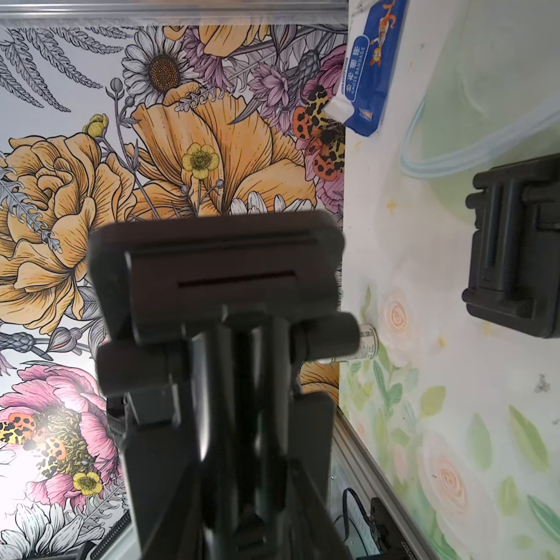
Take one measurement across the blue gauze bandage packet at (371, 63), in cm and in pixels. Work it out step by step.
True size ~ 6.1 cm
Edge pixels: (345, 55), (392, 70)
Size in pixels = sqrt((392 - 345)**2 + (70 - 55)**2) = 49 px
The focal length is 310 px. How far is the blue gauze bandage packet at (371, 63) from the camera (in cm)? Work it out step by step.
Depth = focal length * true size / size in pixels = 310 * 6.1 / 49 = 38.6 cm
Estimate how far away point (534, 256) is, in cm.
21.2
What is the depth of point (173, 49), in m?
0.528
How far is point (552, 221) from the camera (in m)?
0.202
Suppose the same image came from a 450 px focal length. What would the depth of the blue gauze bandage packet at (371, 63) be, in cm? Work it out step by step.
Depth = focal length * true size / size in pixels = 450 * 6.1 / 49 = 56.0 cm
